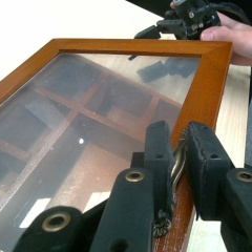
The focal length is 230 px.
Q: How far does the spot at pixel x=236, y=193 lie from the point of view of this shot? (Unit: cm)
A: Roughly 6.2 cm.
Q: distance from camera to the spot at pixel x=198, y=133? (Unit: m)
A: It's about 0.091 m away.
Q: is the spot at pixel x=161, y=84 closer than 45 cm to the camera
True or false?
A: true
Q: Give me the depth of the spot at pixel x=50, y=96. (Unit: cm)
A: It's 22.5 cm away.
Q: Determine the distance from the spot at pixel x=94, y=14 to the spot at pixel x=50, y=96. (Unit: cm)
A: It's about 26.0 cm.
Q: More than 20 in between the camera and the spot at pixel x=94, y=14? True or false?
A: false
